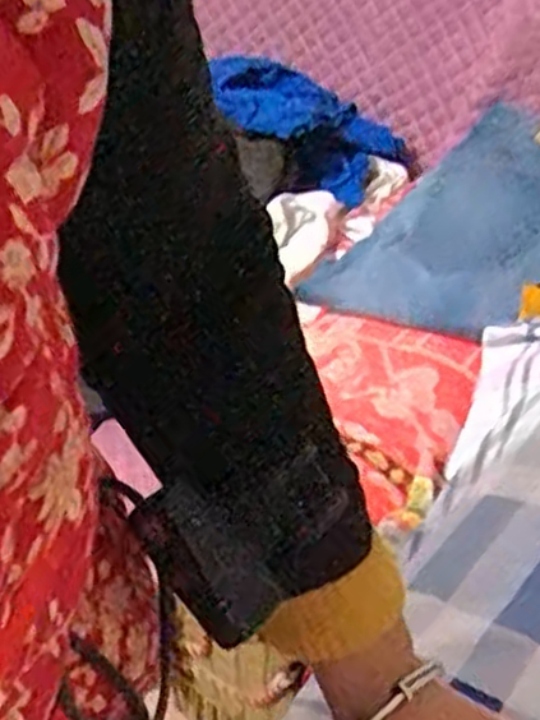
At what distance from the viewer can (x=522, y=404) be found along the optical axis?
0.744m

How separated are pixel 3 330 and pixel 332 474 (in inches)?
10.78

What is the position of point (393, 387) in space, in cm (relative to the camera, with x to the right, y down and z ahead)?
(11.1, 2.5, 85.0)

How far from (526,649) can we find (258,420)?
251 millimetres

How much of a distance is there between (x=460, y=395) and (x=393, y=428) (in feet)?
0.227

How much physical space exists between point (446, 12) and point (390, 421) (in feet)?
1.949

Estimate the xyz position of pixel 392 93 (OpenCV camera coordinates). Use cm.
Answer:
(15.9, -34.7, 123.9)

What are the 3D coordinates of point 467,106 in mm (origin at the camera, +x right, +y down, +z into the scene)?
(238, -306, 1149)

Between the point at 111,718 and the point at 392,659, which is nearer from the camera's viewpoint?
the point at 111,718

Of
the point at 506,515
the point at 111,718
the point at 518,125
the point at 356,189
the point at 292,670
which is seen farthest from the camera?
the point at 356,189

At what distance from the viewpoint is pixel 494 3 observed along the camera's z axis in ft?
3.680

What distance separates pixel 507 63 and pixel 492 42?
3.4cm

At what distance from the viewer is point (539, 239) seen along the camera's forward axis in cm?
95.3

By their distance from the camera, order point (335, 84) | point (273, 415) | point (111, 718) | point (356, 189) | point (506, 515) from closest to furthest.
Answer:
point (111, 718), point (273, 415), point (506, 515), point (356, 189), point (335, 84)

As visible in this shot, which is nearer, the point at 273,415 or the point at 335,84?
the point at 273,415

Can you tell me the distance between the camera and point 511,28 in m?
1.111

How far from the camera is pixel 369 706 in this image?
429 mm

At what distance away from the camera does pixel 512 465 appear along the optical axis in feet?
2.269

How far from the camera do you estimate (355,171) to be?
1204mm

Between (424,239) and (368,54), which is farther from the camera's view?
(368,54)

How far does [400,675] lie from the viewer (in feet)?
1.413

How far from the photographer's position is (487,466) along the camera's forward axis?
0.712 m

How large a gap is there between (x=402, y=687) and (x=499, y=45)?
891 millimetres
